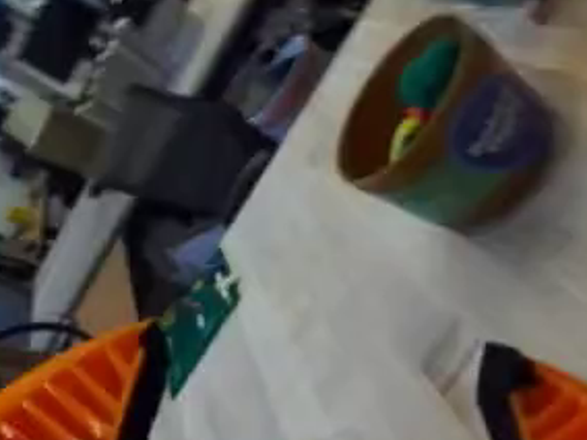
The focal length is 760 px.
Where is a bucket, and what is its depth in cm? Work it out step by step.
Pixel: (472, 166)
Edge pixels: (383, 198), (513, 68)
Span in the image = √((513 - 383)² + (198 - 68)²) = 184 px
Actual span ≈ 12.0 cm
Distance from the camera = focal length × actual span / span in the image = 760 × 12.0 / 184 = 49.6 cm
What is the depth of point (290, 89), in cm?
108.9
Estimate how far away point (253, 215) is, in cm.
98.9
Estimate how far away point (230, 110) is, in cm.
196.7
